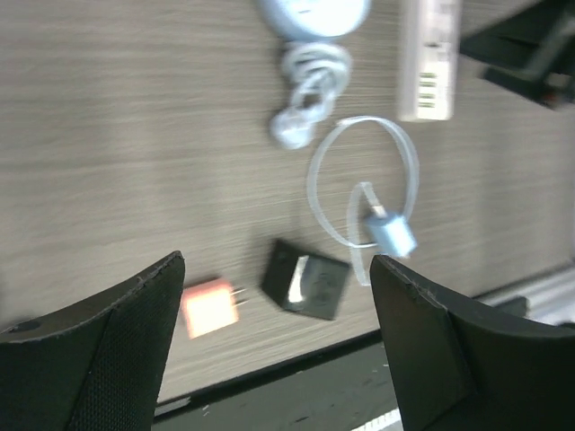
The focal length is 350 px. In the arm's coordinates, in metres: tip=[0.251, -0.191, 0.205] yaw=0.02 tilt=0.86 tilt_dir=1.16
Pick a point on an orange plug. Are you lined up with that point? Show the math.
Orange plug: at (208, 308)
Where the gripper would land if it went straight down: (190, 215)
Gap right in the image ≈ 0.008 m
Gap up in the image ≈ -0.082 m
Image right, in the arm's axes = (cos(yaw), sin(yaw)) = (cos(0.02), sin(0.02)) = (1.000, 0.020)
Image up, in the arm's axes = (-sin(yaw), cos(yaw)) = (-0.020, 1.000)
Move = gap right × image right + gap up × image up = 0.008 × (1.000, 0.020) + (-0.082) × (-0.020, 1.000) = (0.010, -0.082) m
Goal = tip + move = (0.251, -0.191) + (0.010, -0.082) = (0.261, -0.273) m
Distance to move = √(0.010² + (-0.082)²) = 0.083 m
Lined up (within 0.02 m)? 0.083 ≥ 0.02, so no
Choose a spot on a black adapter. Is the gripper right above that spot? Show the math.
Black adapter: at (305, 281)
Where the gripper would land if it went straight down: (190, 215)
Gap right in the image ≈ 0.088 m
Gap up in the image ≈ -0.059 m
Image right, in the arm's axes = (cos(yaw), sin(yaw)) = (cos(0.02), sin(0.02)) = (1.000, 0.020)
Image up, in the arm's axes = (-sin(yaw), cos(yaw)) = (-0.020, 1.000)
Move = gap right × image right + gap up × image up = 0.088 × (1.000, 0.020) + (-0.059) × (-0.020, 1.000) = (0.089, -0.057) m
Goal = tip + move = (0.251, -0.191) + (0.089, -0.057) = (0.340, -0.248) m
Distance to move = √(0.089² + (-0.057)²) = 0.106 m
Lined up (within 0.02 m)? 0.106 ≥ 0.02, so no
